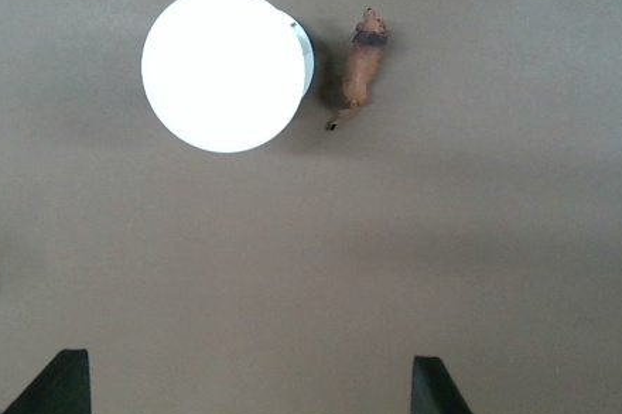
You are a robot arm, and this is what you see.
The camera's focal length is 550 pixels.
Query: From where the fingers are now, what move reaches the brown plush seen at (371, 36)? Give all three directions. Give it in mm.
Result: right: 91 mm, up: 168 mm, forward: 375 mm
